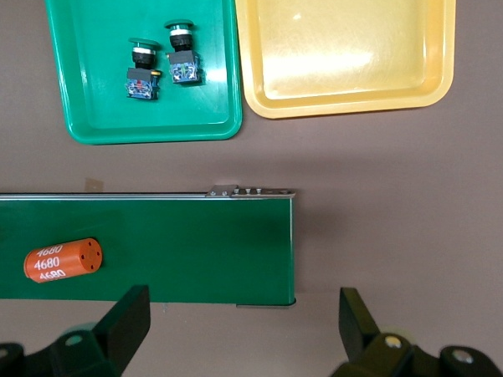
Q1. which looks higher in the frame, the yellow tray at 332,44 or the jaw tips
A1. The yellow tray at 332,44 is higher in the frame.

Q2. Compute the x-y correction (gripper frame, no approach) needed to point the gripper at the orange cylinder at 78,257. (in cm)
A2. Aligning the claw with the orange cylinder at 78,257 in the tool frame takes 23.2 cm left and 7.2 cm down.

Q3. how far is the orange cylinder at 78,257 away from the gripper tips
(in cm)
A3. The straight-line distance between the gripper tips and the orange cylinder at 78,257 is 34.3 cm.

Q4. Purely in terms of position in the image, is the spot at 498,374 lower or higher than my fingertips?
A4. The spot at 498,374 is lower in the image.

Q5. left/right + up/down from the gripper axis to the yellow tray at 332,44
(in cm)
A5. Aligning the claw with the yellow tray at 332,44 in the gripper's frame takes 9.8 cm right and 20.5 cm up.

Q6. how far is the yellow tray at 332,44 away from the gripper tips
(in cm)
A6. The straight-line distance between the gripper tips and the yellow tray at 332,44 is 36.9 cm.

